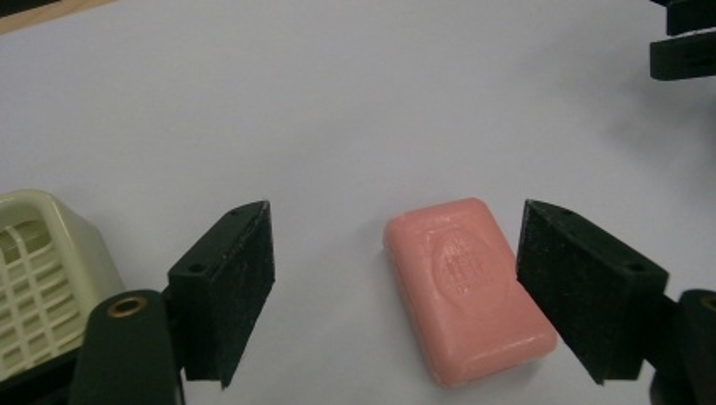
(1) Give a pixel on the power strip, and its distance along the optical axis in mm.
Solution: I don't see any power strip in this image.
(2) Locate a pale green slotted soap dish with one point.
Solution: (41, 279)
